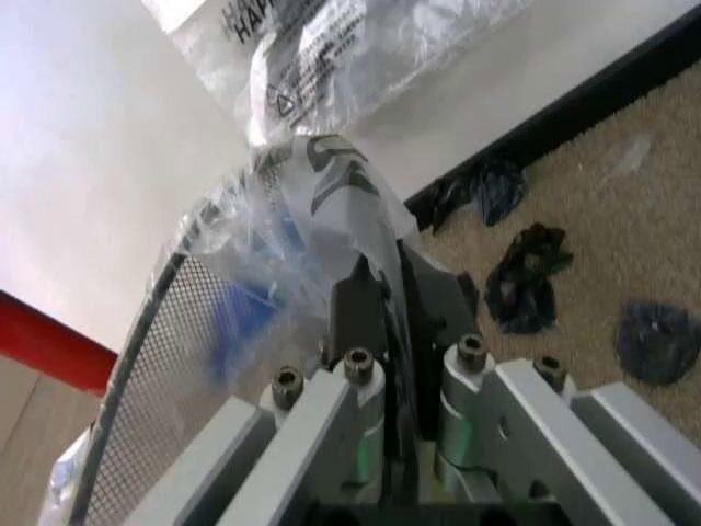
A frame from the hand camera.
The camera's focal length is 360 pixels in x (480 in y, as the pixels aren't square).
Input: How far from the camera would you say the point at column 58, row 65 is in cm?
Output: 40.7 cm
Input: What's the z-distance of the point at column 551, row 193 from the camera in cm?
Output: 43.4 cm
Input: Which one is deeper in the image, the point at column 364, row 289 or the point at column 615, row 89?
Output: the point at column 615, row 89
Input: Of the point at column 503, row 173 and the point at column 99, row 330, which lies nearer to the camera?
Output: the point at column 503, row 173
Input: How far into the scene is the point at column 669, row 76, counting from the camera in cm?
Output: 39.2 cm
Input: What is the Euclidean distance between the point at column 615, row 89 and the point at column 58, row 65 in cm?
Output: 64.1 cm
